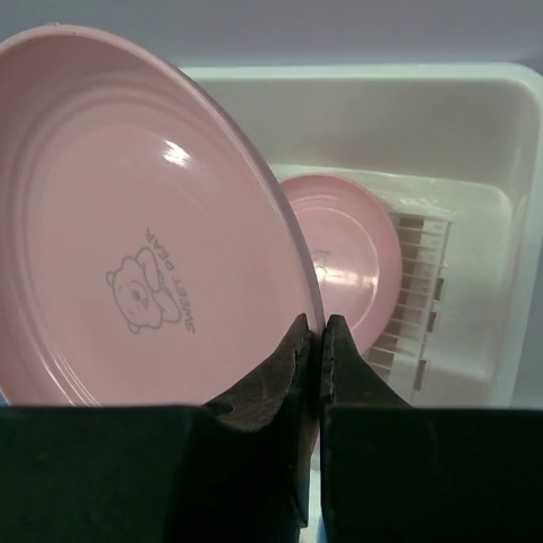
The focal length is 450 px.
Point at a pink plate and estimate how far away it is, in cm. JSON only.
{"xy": [352, 238], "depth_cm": 42.4}
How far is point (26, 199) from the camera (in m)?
0.196
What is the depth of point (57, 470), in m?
0.031
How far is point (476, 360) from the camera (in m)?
0.394
